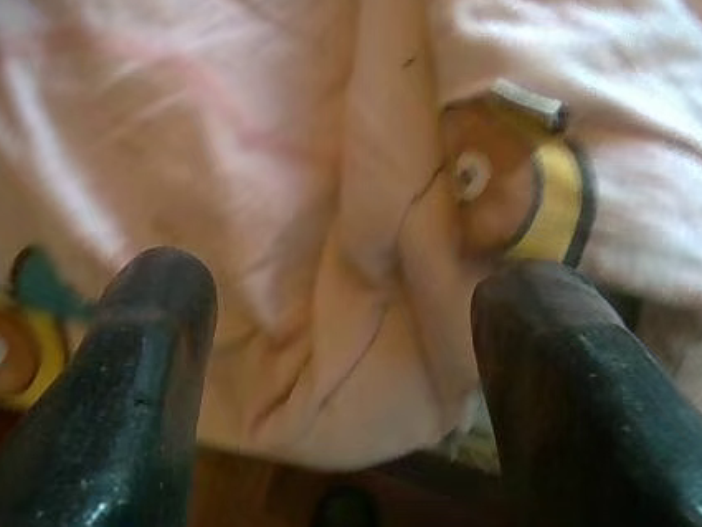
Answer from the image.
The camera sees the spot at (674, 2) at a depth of 8.3in.
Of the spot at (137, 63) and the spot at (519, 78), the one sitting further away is the spot at (137, 63).
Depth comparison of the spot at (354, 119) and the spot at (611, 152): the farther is the spot at (354, 119).
